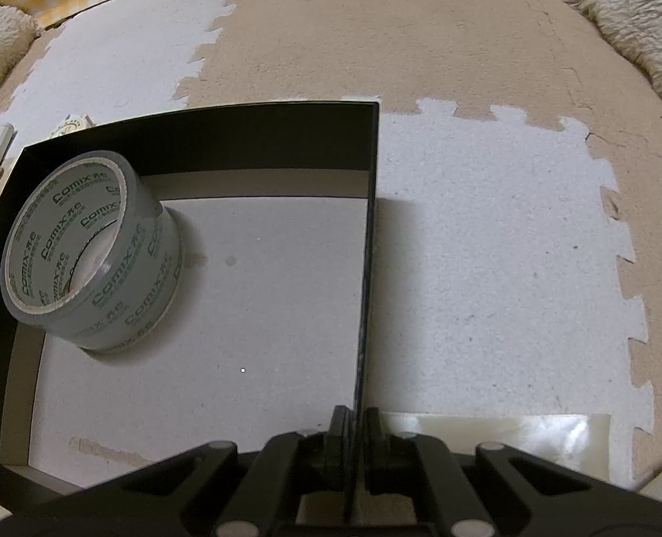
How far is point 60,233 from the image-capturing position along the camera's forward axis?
0.609ft

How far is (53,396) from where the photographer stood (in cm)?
17.6

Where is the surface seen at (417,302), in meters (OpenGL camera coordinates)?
(0.039, -0.015, -0.178)

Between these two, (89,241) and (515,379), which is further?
(89,241)

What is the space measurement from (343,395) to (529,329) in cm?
9.0

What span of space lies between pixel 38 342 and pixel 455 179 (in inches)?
10.06

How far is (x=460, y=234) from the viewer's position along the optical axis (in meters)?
0.190

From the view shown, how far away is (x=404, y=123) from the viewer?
0.730ft

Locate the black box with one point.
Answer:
[370,187]

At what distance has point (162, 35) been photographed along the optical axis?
0.308 meters

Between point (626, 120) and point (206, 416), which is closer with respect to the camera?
point (206, 416)

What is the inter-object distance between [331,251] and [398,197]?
0.151 feet

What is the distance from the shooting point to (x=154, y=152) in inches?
6.81

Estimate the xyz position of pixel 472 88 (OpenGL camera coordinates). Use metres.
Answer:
(0.089, 0.120, -0.232)

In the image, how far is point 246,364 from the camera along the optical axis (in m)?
0.173

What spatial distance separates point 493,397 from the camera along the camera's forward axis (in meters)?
0.157

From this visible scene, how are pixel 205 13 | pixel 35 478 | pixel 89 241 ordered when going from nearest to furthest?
pixel 35 478 → pixel 89 241 → pixel 205 13

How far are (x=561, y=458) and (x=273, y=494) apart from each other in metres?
0.138
